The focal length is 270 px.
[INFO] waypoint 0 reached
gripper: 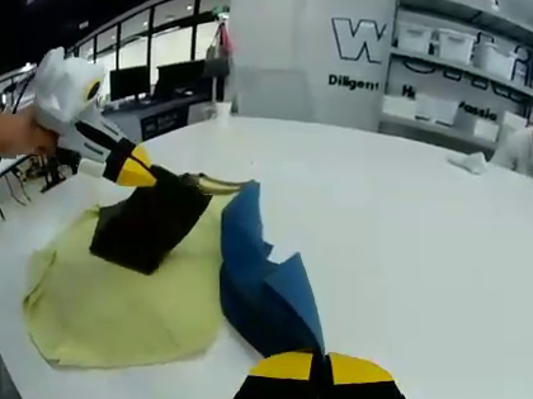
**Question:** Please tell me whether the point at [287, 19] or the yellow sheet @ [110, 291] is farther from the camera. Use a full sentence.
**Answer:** Of the pair the point at [287, 19] and the yellow sheet @ [110, 291], the one farther out is the point at [287, 19].

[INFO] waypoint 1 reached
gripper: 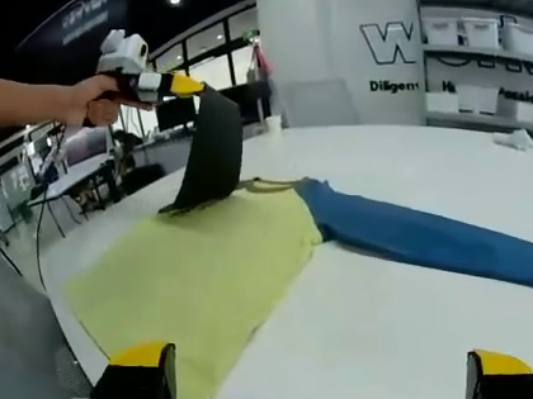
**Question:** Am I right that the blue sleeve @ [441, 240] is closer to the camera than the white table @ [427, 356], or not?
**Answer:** No

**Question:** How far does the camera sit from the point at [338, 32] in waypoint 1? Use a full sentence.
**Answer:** Seen from the camera, the point at [338, 32] in waypoint 1 lies at a depth of 234.3 cm.

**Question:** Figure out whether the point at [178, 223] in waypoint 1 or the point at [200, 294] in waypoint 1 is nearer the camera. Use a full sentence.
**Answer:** Of the point at [200, 294] in waypoint 1 and the point at [178, 223] in waypoint 1, the lower depth value goes to the point at [200, 294] in waypoint 1.

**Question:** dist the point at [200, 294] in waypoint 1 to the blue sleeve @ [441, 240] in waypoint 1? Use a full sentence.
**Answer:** Measured point to point, the point at [200, 294] in waypoint 1 and the blue sleeve @ [441, 240] in waypoint 1 are 27.8 cm apart.

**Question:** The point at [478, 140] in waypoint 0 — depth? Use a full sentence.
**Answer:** The picture puts the point at [478, 140] in waypoint 0 at a depth of 159.4 cm.

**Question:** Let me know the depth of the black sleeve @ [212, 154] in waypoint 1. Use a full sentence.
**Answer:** Seen from the camera, the black sleeve @ [212, 154] in waypoint 1 lies at a depth of 40.9 cm.

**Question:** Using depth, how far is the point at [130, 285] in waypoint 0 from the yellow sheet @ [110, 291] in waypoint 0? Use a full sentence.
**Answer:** The 3D distance between the point at [130, 285] in waypoint 0 and the yellow sheet @ [110, 291] in waypoint 0 comes to 2.7 cm.

